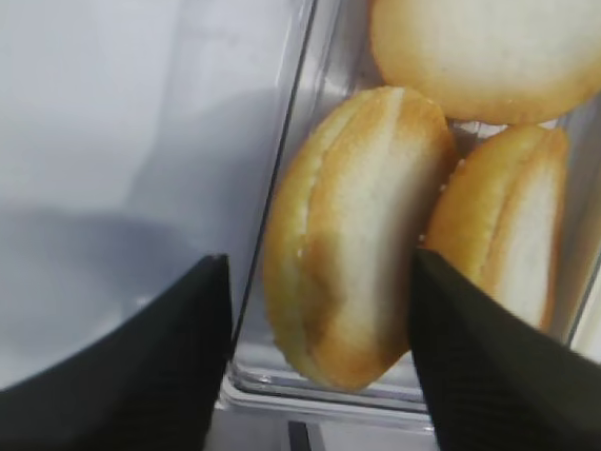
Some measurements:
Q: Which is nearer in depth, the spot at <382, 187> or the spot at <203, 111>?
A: The spot at <382, 187>
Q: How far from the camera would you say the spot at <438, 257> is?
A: Approx. 11 cm
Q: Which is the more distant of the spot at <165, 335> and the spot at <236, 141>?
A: The spot at <236, 141>
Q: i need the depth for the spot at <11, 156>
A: Approx. 18 cm
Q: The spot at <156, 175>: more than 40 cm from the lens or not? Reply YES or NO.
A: NO
